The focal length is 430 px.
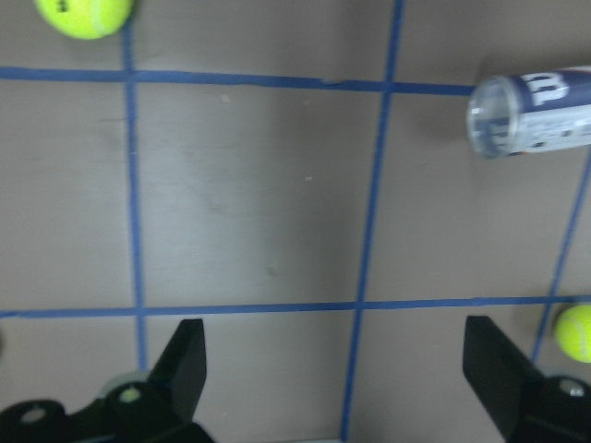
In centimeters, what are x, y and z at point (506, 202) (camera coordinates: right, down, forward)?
(22.3, -1.9, 47.3)

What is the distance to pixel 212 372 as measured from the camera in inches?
19.31

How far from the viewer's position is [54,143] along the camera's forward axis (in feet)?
1.280

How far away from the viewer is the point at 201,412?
1.660 ft

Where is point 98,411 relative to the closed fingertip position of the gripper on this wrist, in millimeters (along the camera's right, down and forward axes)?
(-57, 4, -64)

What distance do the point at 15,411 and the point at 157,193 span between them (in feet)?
1.121

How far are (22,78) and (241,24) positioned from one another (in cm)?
19.4

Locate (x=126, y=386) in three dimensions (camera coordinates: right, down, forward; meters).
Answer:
(-0.041, 0.039, 0.100)

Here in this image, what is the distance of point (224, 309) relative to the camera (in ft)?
1.534

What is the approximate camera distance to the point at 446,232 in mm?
474

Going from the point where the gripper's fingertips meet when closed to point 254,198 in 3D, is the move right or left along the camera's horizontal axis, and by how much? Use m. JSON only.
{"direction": "left", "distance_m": 0.060}

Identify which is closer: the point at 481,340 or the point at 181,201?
the point at 481,340

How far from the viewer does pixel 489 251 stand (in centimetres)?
49.0

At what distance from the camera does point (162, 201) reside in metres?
0.421

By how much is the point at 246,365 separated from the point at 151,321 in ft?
0.383

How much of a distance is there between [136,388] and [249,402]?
1.468 feet

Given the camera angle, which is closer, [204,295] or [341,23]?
[341,23]

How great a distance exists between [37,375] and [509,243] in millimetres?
539

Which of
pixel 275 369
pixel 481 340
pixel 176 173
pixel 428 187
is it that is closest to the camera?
pixel 481 340

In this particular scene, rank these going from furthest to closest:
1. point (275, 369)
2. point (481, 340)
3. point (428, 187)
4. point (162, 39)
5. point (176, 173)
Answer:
point (275, 369)
point (428, 187)
point (176, 173)
point (162, 39)
point (481, 340)

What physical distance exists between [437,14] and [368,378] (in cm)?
40.6

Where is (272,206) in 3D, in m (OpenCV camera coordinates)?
(-0.031, -0.014, 0.437)

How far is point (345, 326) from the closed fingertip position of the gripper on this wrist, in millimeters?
349

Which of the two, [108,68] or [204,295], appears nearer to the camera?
[108,68]

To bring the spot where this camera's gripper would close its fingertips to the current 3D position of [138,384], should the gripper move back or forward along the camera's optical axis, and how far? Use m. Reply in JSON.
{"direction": "back", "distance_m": 0.056}

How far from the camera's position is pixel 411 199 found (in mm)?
456

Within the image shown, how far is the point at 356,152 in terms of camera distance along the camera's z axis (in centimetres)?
43.2
